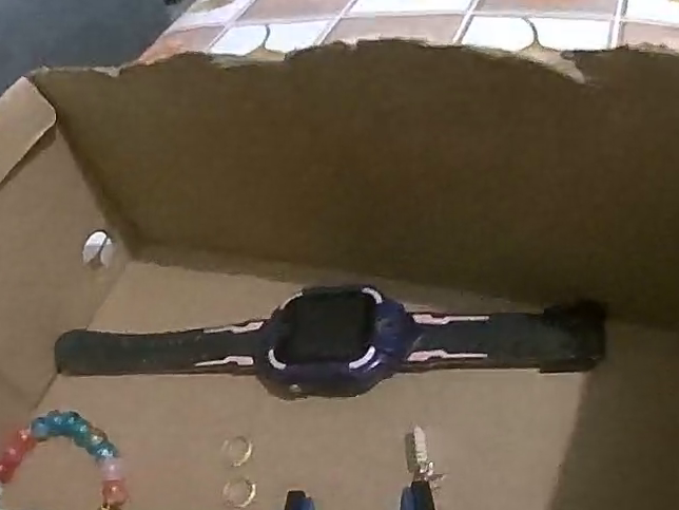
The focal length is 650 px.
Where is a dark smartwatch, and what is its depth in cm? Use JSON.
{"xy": [332, 342], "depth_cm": 23.5}
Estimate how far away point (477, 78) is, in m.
0.163
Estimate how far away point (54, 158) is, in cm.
26.0
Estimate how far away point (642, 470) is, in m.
0.190
